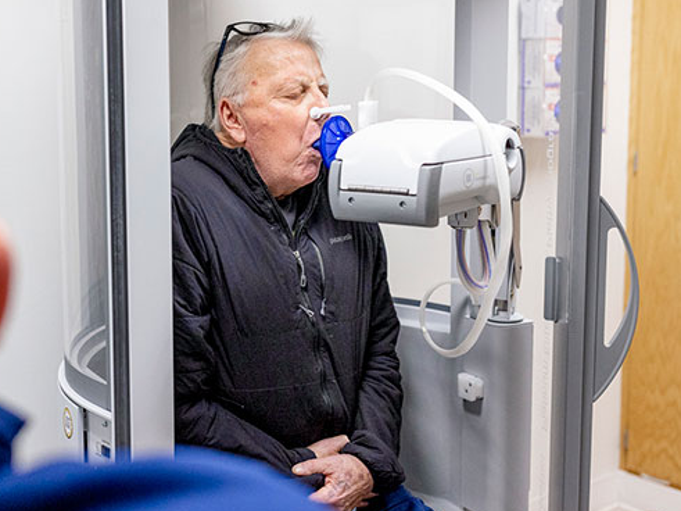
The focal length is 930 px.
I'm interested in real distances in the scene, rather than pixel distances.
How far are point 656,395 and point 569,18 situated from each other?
1.91m

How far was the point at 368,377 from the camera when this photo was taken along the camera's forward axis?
1630 millimetres

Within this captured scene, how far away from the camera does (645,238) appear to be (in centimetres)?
315

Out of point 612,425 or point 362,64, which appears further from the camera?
point 612,425

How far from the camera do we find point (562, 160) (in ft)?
5.49

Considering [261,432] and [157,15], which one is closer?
[157,15]

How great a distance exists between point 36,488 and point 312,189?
1.16 meters

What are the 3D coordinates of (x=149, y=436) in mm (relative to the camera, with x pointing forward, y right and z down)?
(1294, -267, 253)

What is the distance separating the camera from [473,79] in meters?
1.67

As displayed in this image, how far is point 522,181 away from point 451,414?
0.48 metres

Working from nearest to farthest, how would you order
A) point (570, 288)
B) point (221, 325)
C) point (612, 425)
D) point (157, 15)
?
point (157, 15) < point (221, 325) < point (570, 288) < point (612, 425)

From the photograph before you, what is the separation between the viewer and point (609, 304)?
303cm

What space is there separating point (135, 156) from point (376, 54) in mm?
538

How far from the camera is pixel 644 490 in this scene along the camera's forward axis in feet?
10.6

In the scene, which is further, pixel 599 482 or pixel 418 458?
pixel 599 482

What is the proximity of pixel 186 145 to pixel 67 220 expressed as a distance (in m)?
0.21

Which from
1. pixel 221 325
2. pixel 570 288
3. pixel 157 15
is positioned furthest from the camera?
pixel 570 288

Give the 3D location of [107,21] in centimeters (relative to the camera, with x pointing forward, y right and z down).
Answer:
(119, -30, -30)

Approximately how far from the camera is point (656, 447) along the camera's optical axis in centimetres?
319

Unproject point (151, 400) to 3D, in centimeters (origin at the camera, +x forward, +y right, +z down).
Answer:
(129, -26, 20)

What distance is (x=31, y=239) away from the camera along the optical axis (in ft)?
5.06

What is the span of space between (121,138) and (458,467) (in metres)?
0.92

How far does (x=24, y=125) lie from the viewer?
156cm
